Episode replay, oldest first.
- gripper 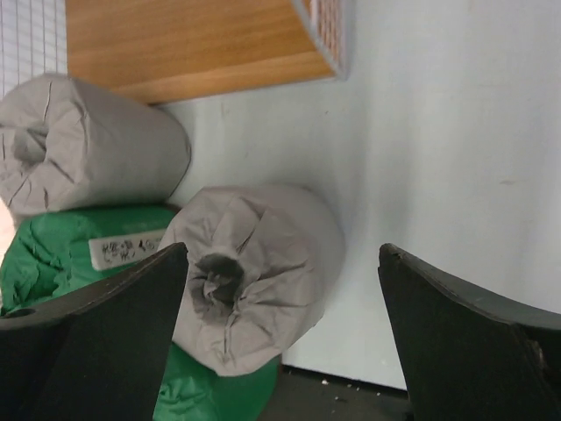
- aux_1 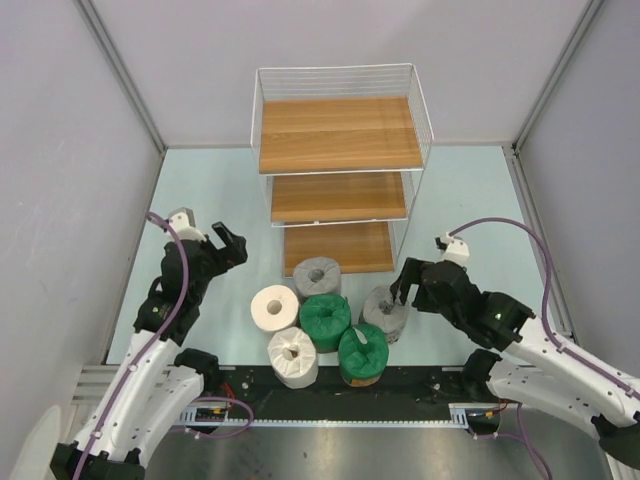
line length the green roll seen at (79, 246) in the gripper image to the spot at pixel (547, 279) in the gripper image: 31.2 cm
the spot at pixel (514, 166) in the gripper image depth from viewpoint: 23.3 cm
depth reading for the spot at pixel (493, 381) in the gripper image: 6.8 cm
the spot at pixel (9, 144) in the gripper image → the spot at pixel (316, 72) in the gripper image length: 23.5 cm
